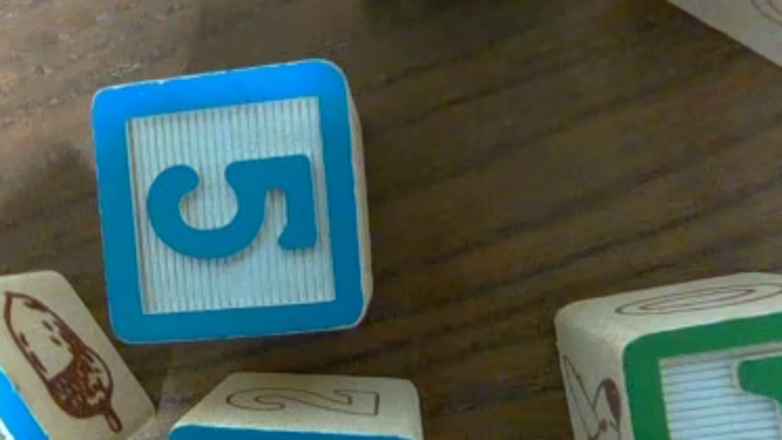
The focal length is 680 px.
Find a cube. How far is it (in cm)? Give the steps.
Position in the image: (229, 147)
Endpoints: (221, 73), (245, 336)
Span in the image = √((245 − 221)² + (336 − 73)²) = 264 px
True span ≈ 2.9 cm
Depth = focal length × true span ÷ span in the image = 680 × 2.9 ÷ 264 = 7.5 cm
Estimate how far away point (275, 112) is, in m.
0.075
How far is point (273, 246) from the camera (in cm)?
7.6
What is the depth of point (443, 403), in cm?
10.5
